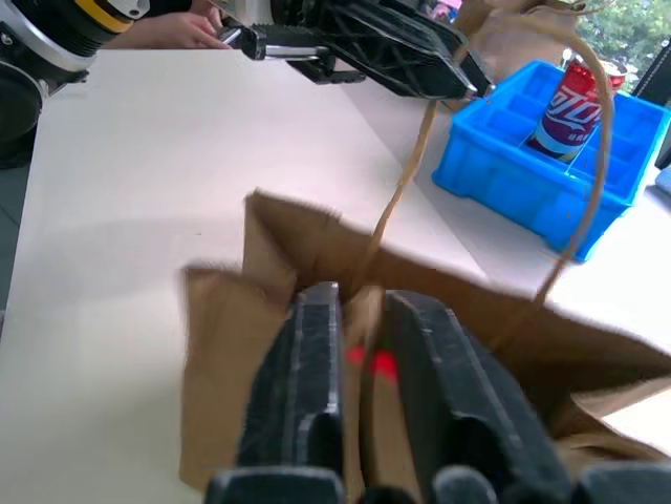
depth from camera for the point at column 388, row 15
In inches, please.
6.2 inches
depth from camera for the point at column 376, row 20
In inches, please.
6.1 inches
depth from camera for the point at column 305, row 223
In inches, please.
7.5 inches
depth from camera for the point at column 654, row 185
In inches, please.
21.4 inches
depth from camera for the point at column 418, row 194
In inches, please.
18.6 inches
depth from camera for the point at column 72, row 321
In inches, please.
11.7 inches
